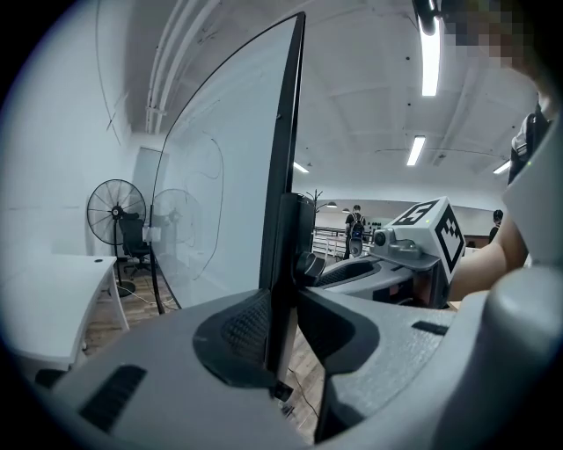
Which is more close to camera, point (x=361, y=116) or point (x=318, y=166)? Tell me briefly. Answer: Point (x=361, y=116) is in front.
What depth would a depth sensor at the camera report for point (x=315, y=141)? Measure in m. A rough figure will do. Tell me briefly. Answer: Point (x=315, y=141) sits about 3.9 m away.
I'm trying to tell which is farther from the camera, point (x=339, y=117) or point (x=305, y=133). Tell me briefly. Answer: Probably point (x=305, y=133).
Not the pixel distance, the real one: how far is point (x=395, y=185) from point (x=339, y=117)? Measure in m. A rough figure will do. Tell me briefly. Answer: About 3.2 m.
